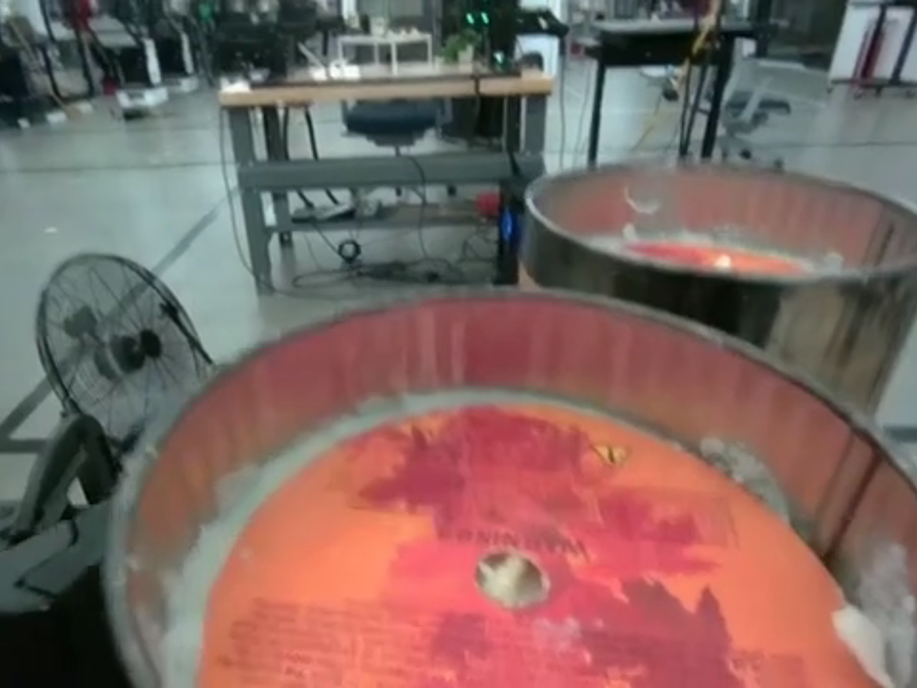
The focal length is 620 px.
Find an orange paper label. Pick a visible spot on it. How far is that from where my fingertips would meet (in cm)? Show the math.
Where the fingertips would meet: at (456, 458), depth ≈ 11.0 cm
Orange paper label: at (696, 570), depth ≈ 7.9 cm
Forward = object depth − fingertip depth = 7.9 − 11.0 = -3.1 cm
Right of the fingertips ≈ 2.8 cm
Down from the fingertips ≈ 0.9 cm
Distance = √(forward² + right² + down²) = √((-3.1)² + 2.8² + 0.9²) = 4.3 cm
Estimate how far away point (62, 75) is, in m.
6.50
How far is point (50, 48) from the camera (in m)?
6.29
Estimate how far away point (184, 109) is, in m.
6.22
